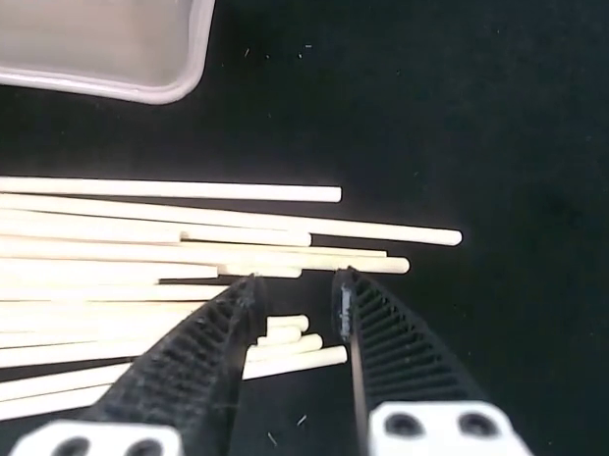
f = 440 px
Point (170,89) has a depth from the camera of 17.3 centimetres.
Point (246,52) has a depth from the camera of 18.1 centimetres.
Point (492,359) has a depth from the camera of 16.7 centimetres.
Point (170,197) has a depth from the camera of 16.5 centimetres.
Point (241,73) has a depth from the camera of 17.9 centimetres.
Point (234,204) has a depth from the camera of 16.7 centimetres.
